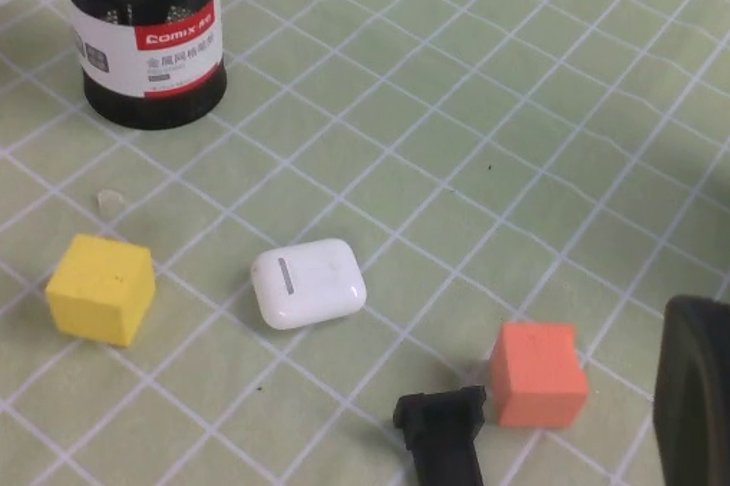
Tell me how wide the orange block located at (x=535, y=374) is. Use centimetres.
Maybe 4.8 centimetres.
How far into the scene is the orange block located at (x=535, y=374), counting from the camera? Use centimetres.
Close to 40.3 centimetres.
